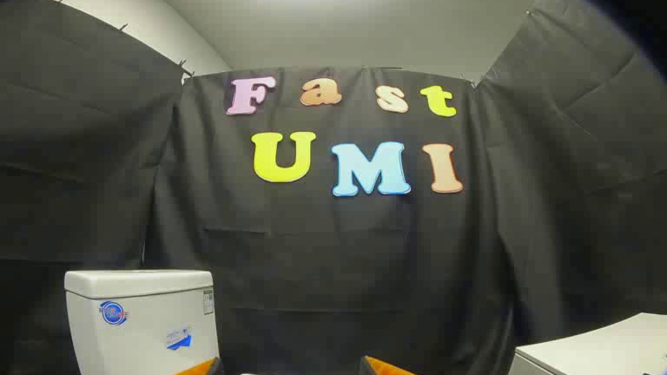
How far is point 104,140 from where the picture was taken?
1.00 metres

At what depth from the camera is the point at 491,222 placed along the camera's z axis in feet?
3.91

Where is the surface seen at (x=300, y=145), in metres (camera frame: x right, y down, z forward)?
(-0.167, -0.261, 1.498)

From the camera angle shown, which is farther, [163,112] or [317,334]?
[163,112]

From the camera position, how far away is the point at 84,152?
2.869 ft

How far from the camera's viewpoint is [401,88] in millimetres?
1755

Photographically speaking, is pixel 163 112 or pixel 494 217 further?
pixel 163 112

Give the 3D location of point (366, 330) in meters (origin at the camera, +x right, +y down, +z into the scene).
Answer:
(0.156, 0.688, 1.066)

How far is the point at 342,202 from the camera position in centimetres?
133.4

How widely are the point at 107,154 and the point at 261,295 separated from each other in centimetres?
105.6

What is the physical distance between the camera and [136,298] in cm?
35.9

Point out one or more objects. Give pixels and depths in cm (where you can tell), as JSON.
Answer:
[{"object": "cistern", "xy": [140, 327], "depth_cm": 34.2}, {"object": "white cabinet", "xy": [596, 371]}]

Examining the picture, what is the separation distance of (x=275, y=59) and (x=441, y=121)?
7.753 feet

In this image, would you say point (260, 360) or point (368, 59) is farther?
point (368, 59)

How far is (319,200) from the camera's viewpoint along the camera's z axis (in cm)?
133.6

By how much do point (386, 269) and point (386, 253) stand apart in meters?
0.09

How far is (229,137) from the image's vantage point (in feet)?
4.90

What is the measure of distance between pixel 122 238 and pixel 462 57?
10.966 feet
